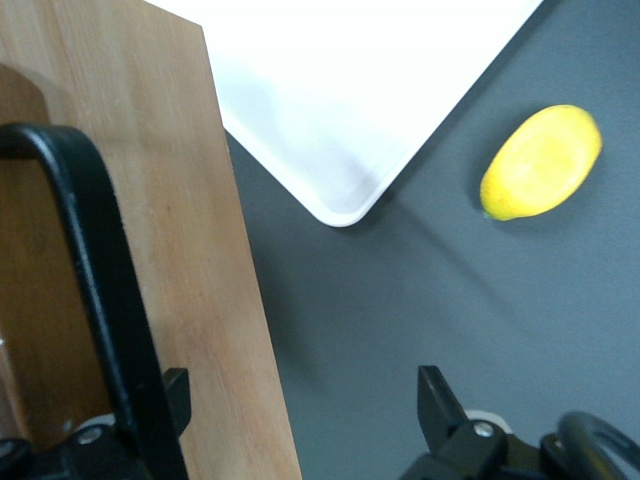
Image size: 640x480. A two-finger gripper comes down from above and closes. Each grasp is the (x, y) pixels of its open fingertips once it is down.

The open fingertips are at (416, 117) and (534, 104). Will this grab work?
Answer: No

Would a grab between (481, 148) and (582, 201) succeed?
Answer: Yes

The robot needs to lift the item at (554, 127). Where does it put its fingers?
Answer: [[492, 135], [579, 199]]

